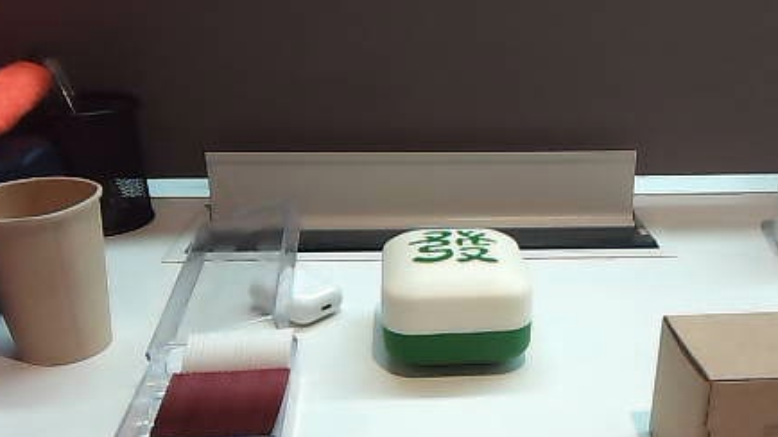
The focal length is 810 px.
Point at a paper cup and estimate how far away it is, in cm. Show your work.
Location: (34, 228)
Opposite edges: (27, 180), (40, 364)
Span in the image = sqrt((40 - 27)**2 + (364 - 180)**2) = 184 px
True span ~ 10.6 cm
Depth = focal length * true span / span in the image = 810 * 10.6 / 184 = 46.7 cm
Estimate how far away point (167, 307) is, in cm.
51.4
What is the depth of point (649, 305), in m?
0.554
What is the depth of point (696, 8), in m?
0.680
